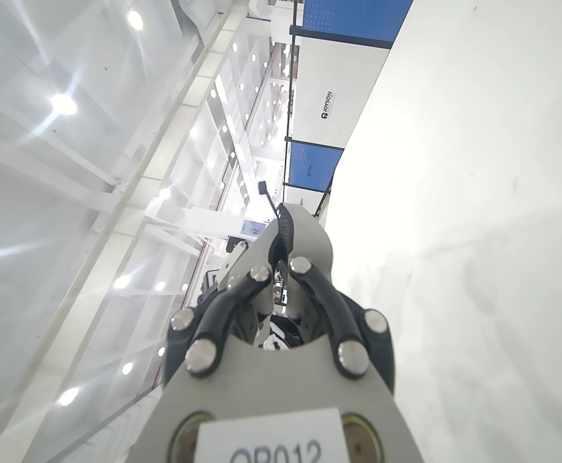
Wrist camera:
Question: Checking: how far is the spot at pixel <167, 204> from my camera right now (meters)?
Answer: 3.243 m

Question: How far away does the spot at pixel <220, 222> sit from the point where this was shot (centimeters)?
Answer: 356.1 cm

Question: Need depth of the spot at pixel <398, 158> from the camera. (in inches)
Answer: 9.9 in

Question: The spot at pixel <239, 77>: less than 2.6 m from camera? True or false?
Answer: False

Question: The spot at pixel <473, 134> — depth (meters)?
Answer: 0.142 m

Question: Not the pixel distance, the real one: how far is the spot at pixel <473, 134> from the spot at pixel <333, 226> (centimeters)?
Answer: 41.7 cm

